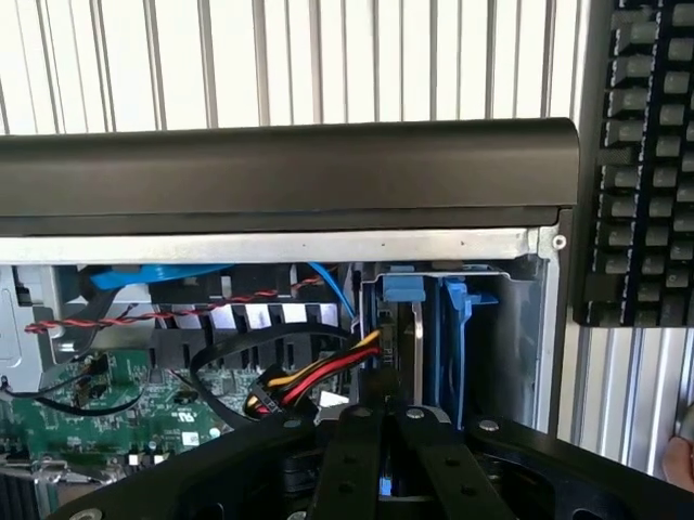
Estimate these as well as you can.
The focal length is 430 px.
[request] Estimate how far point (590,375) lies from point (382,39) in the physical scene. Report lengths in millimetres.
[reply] ~305 mm
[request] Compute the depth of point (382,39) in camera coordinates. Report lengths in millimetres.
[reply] ~305 mm
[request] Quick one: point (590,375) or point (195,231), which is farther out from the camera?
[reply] point (590,375)
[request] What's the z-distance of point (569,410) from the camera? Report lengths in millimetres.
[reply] ~345 mm
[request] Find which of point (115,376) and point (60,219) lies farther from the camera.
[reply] point (115,376)
